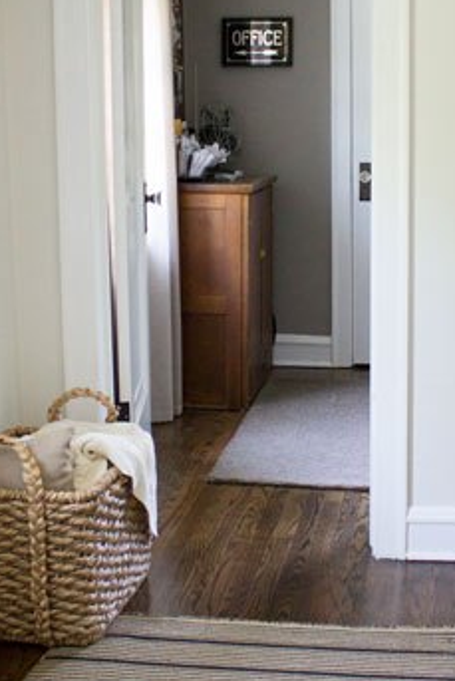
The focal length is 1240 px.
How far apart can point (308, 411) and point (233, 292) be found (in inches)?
23.0

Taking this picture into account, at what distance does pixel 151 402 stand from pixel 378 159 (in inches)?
75.9

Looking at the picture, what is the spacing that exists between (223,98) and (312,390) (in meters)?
1.51

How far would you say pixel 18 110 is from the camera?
11.1ft

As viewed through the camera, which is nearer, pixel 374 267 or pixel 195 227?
pixel 374 267

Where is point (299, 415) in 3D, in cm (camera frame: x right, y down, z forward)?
(29, 31, 506)

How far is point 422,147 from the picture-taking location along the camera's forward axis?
3.31 meters

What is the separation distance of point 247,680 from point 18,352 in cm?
119

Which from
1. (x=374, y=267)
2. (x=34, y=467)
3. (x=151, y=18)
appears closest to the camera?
(x=34, y=467)

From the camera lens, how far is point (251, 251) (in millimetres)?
5214

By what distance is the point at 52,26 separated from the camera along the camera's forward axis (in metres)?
3.32

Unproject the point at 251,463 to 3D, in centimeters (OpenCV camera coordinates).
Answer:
(9, 44, 440)

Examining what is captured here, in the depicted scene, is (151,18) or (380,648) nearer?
(380,648)

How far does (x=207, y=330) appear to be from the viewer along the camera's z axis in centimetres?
518

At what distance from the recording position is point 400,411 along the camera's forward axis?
11.2 feet

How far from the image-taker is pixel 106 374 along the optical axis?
355 cm

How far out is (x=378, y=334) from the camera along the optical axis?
3392 millimetres

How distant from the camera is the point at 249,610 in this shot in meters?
3.19

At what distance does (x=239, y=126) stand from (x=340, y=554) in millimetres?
2947

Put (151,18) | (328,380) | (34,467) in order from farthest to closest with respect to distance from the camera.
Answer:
(328,380)
(151,18)
(34,467)

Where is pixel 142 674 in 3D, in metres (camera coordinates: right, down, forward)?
(-0.19, 0.75, 2.82)

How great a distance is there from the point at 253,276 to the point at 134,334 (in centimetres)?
136
